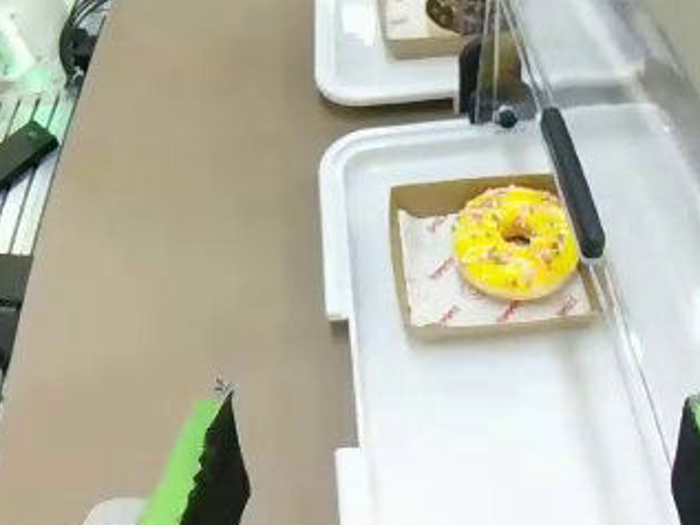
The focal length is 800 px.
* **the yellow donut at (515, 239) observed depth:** 58cm.
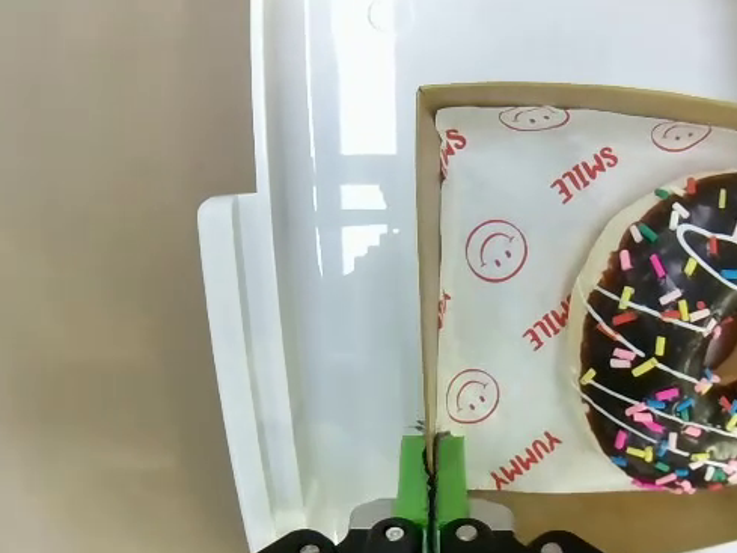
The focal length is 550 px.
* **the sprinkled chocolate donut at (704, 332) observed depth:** 11cm.
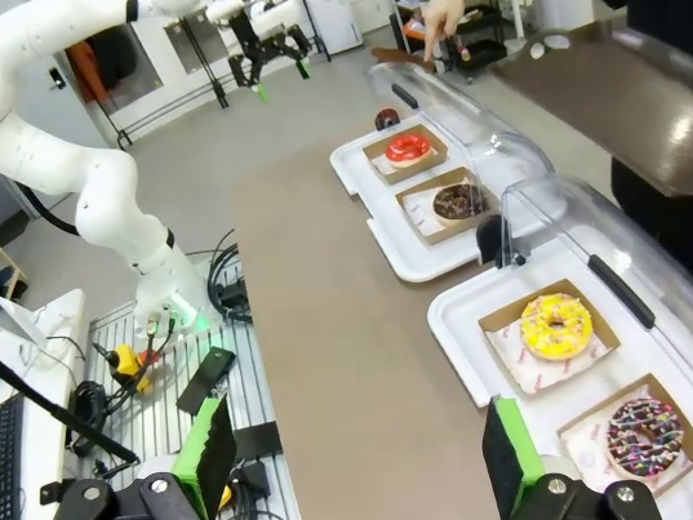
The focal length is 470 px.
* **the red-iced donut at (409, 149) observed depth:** 91cm.
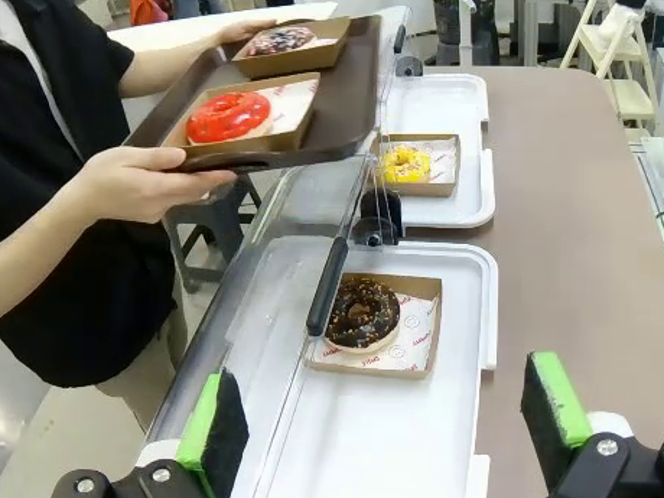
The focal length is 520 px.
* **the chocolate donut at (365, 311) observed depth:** 58cm.
